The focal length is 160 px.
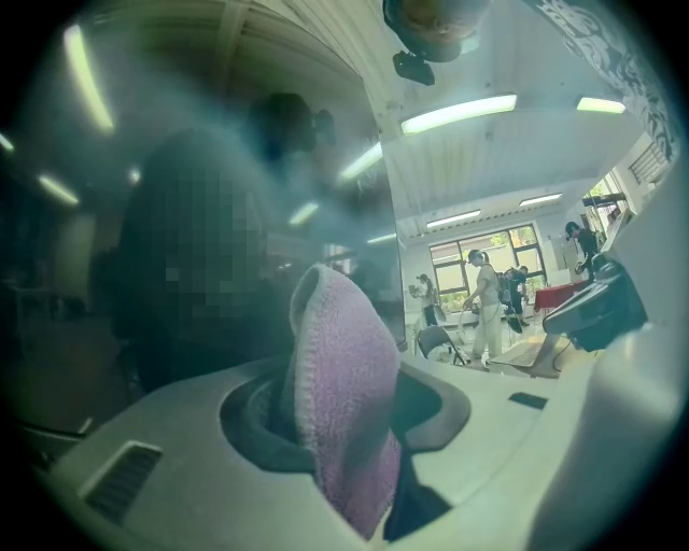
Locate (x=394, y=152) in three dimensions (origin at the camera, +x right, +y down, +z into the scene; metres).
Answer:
(0.728, -1.693, 1.899)

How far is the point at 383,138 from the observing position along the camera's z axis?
59.58 inches

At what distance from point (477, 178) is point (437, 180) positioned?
0.870 metres

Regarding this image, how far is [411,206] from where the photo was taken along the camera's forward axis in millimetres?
3312

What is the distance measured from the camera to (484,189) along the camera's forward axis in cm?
255.1

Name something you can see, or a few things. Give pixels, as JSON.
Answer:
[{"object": "dark screen", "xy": [162, 215]}, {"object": "cloth", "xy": [339, 409]}]

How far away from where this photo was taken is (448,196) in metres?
2.935

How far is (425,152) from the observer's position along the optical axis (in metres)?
1.878

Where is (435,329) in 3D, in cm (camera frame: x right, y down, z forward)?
(85.6, 52.1, 133.1)

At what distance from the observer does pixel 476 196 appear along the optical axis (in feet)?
8.709

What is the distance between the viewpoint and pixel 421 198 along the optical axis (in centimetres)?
303.8

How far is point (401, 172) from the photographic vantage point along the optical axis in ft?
7.578
